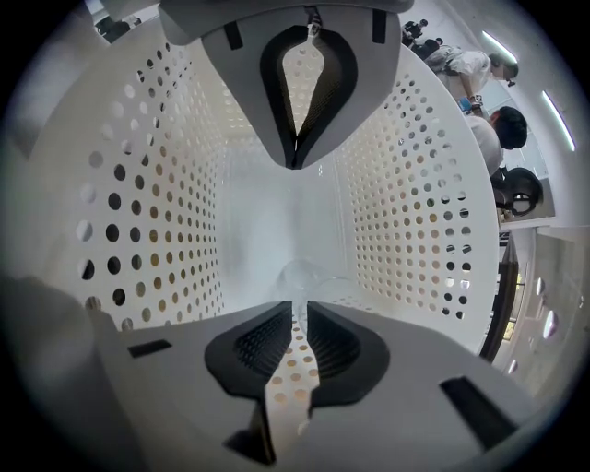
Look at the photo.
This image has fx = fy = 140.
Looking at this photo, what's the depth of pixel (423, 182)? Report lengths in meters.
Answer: 0.113 m
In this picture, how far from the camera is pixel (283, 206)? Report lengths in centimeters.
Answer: 22.2 cm
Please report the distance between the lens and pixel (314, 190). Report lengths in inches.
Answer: 9.3 in
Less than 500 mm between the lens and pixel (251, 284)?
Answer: Yes
